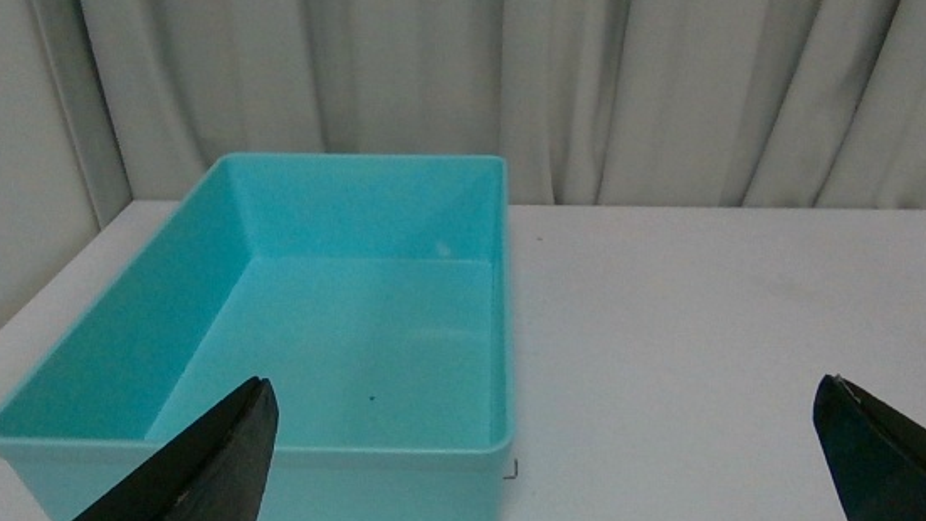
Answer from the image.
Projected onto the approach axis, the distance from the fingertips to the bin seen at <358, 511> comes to 13 cm.
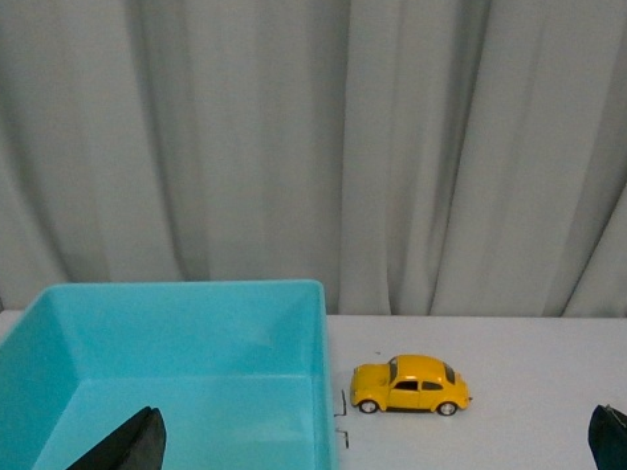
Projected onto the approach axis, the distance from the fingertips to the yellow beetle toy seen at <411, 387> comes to 28 cm.
